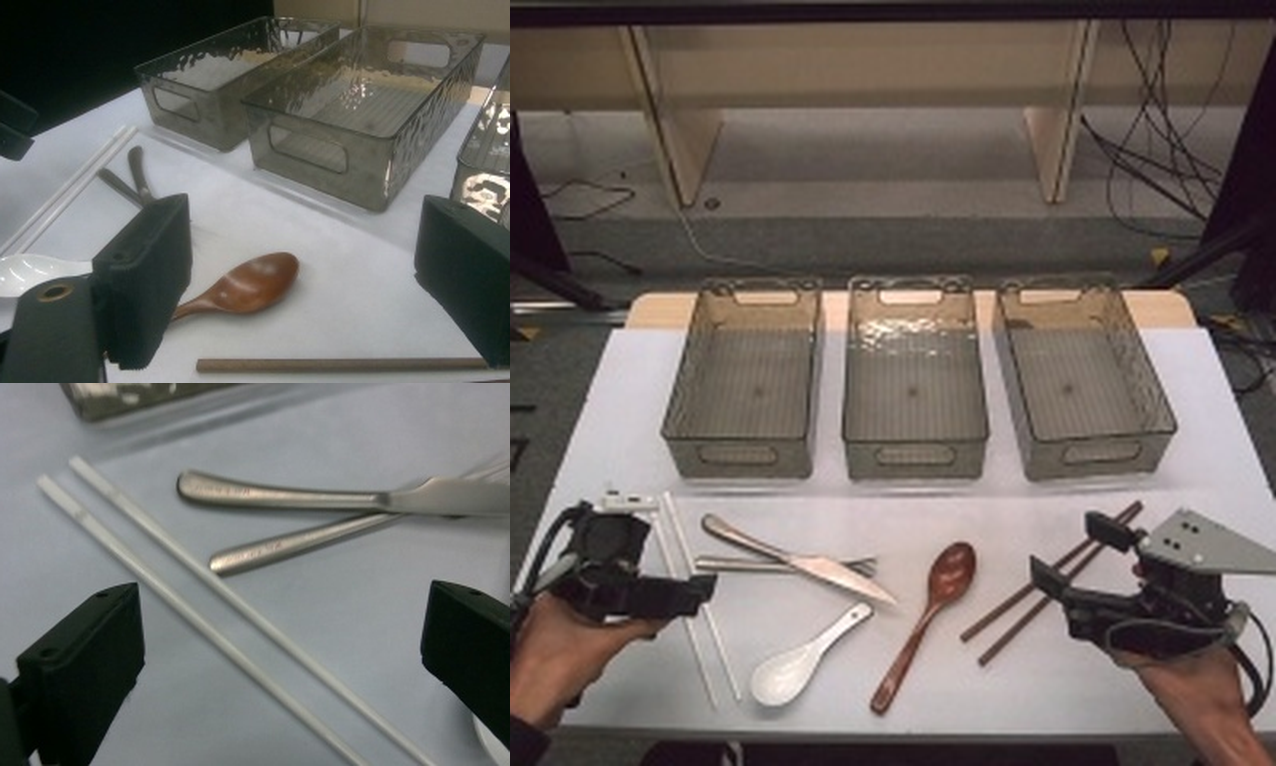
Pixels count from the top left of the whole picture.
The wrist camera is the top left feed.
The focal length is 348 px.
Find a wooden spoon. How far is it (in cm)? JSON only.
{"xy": [241, 287], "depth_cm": 23.9}
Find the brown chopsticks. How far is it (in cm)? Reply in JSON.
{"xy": [334, 364], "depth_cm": 20.7}
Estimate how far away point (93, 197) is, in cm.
36.8
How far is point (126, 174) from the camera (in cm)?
39.3
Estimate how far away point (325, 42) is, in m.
0.482
